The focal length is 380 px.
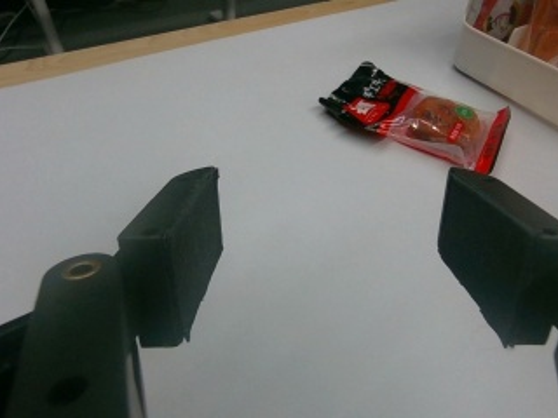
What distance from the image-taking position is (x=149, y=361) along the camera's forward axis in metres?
0.189

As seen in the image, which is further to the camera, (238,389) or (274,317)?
(274,317)

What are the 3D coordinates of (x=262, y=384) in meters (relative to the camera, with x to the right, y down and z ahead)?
(-0.008, 0.085, 0.184)

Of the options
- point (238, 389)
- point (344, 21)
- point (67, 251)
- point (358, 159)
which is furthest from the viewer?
point (344, 21)

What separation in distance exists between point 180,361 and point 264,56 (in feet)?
1.027

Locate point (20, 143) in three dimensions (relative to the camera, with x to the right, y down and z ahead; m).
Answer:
(-0.185, -0.047, 0.286)

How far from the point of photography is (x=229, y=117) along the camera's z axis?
323 mm

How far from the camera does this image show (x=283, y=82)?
1.195 feet

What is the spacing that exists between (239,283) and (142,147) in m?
0.139

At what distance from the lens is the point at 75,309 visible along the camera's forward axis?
0.064 m

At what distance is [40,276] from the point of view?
21.7 cm

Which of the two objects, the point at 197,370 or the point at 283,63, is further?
the point at 283,63

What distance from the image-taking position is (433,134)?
29.6 cm

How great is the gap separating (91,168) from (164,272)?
23.0 centimetres

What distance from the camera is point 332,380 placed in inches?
7.34

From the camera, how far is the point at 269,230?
0.810 feet

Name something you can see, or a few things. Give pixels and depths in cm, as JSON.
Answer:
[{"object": "packet", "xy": [417, 119], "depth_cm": 30.7}]

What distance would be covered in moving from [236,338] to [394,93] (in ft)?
0.866
